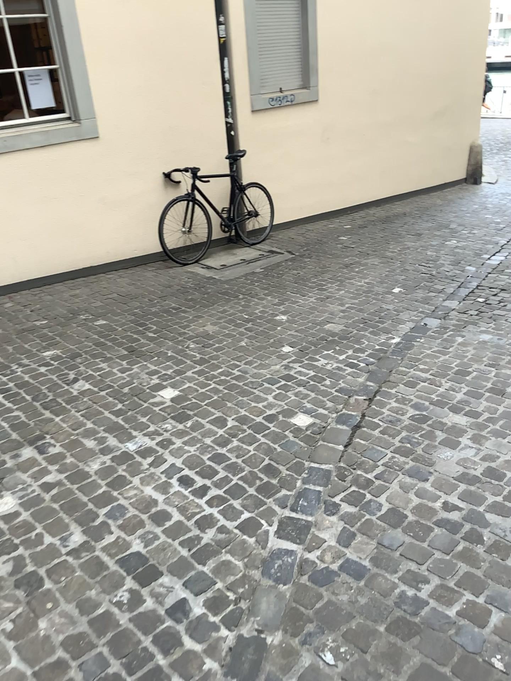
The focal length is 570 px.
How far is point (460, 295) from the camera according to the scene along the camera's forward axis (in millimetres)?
4602

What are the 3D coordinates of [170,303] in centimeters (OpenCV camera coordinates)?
(-68, -24, 460)

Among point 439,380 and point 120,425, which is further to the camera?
point 439,380

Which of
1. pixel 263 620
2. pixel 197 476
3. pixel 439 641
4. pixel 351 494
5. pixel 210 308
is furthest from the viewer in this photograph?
pixel 210 308

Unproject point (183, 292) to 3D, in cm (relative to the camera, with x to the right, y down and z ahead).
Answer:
(-60, -35, 484)

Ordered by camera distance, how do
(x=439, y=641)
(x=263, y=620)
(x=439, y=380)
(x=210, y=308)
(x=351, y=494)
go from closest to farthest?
(x=439, y=641)
(x=263, y=620)
(x=351, y=494)
(x=439, y=380)
(x=210, y=308)

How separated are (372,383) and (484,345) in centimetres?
93

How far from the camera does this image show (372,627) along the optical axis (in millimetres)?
1729

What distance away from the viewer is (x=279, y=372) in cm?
339

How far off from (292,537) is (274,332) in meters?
2.02

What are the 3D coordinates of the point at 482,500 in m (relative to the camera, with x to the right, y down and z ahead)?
(0.89, 0.66, 2.23)

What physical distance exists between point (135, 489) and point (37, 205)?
336 centimetres

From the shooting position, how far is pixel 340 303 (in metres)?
4.53

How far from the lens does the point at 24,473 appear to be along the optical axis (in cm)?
253

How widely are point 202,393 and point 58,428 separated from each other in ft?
2.54

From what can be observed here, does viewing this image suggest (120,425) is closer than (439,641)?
No

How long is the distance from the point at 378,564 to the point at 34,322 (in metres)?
3.19

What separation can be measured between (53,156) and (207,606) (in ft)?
13.8

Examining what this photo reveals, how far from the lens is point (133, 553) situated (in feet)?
6.78

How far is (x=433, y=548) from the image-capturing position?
201 centimetres

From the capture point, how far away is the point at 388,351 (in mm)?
3656

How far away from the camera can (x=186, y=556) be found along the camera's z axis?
2.06m

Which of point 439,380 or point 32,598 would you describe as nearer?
point 32,598
